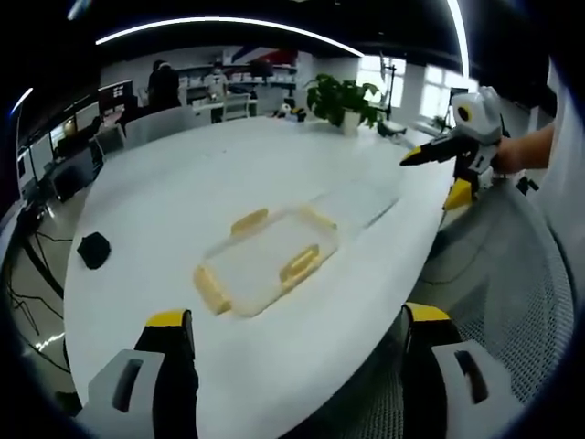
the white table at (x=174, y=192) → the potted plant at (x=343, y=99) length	75.0 cm
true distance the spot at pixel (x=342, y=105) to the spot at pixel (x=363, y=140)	18.5 cm
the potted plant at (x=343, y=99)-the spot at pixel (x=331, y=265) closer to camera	the spot at pixel (x=331, y=265)
